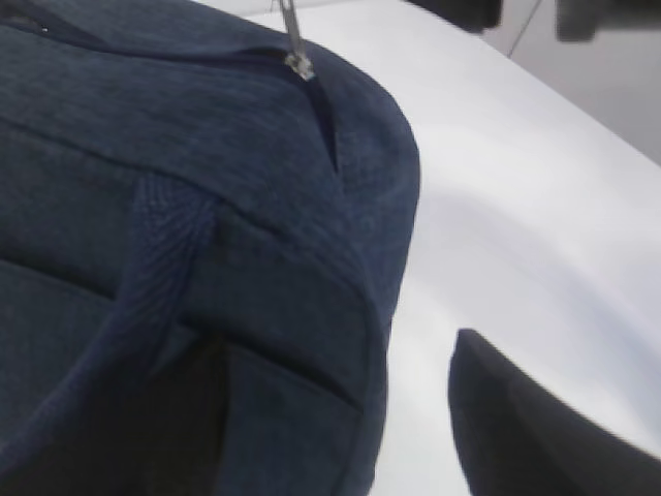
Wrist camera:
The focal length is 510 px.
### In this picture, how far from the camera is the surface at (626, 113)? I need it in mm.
About 677 mm

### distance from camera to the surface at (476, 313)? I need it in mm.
About 367 mm

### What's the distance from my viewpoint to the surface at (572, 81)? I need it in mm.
About 720 mm

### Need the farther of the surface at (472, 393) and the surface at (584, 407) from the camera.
The surface at (584, 407)

